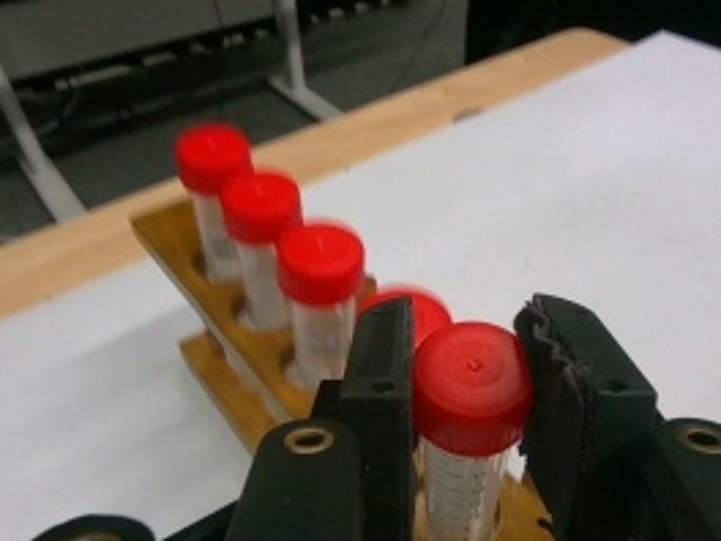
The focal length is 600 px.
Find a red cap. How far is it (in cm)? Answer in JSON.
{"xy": [473, 381], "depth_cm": 8.5}
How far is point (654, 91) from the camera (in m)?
0.502
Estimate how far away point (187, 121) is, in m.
1.705
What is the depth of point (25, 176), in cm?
149.8
